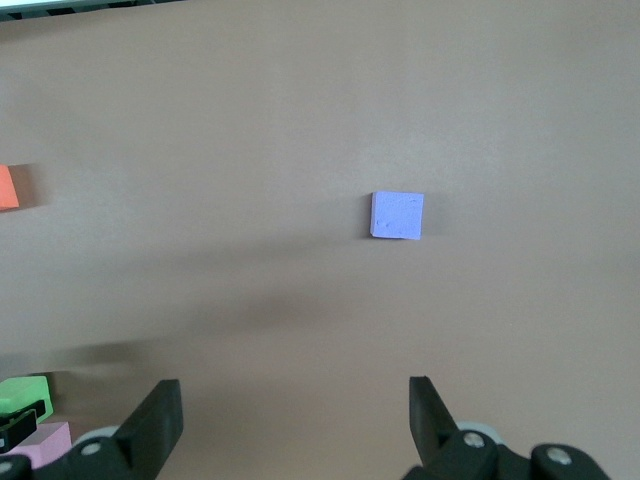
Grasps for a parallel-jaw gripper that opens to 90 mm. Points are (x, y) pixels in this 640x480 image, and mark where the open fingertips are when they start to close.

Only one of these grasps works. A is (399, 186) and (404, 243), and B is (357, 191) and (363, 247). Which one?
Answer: A

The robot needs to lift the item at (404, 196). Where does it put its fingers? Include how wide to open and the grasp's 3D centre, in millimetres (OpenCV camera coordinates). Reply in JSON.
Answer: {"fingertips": [[363, 214], [425, 215]], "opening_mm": 83, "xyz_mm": [96, -36, 522]}

